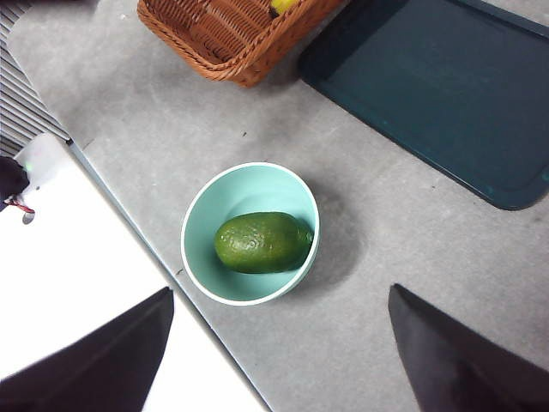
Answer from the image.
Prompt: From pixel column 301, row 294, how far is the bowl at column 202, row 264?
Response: roughly 3.5 in

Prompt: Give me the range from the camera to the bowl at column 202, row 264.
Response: roughly 12.9 in

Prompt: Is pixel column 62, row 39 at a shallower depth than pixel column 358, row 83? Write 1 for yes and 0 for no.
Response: 0

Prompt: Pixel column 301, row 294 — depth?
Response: roughly 13.3 in

